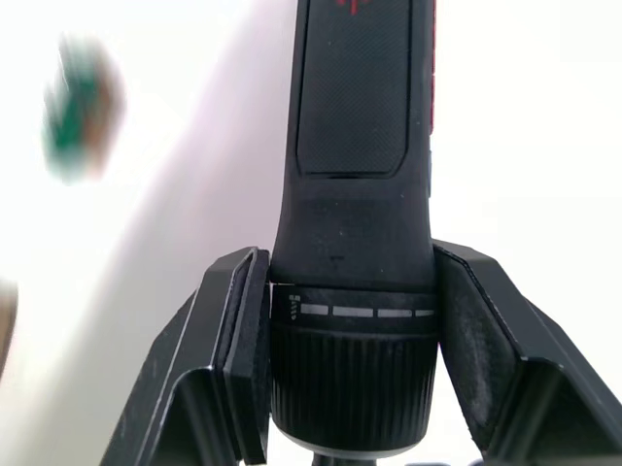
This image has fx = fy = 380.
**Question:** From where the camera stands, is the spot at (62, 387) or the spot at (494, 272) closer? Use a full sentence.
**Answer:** Of the two, the spot at (62, 387) and the spot at (494, 272), the one nearest the camera is the spot at (494, 272).

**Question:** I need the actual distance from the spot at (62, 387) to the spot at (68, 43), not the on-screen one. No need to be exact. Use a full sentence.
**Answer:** A straight line from the spot at (62, 387) to the spot at (68, 43) would be 15 centimeters long.

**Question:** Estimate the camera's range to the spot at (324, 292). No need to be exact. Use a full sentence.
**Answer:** From where the picture was taken, the spot at (324, 292) is about 8 centimeters away.

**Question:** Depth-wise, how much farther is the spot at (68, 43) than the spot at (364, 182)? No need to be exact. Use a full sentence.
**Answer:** The distance from the camera to the spot at (68, 43) minus the distance to the spot at (364, 182) comes out to 9 centimeters.

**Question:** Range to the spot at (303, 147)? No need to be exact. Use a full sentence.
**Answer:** Relative to the camera, the spot at (303, 147) sits at a depth of 9 centimeters.

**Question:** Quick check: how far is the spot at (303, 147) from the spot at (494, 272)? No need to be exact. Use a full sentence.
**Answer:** Measured point to point, the spot at (303, 147) and the spot at (494, 272) are 5 centimeters apart.

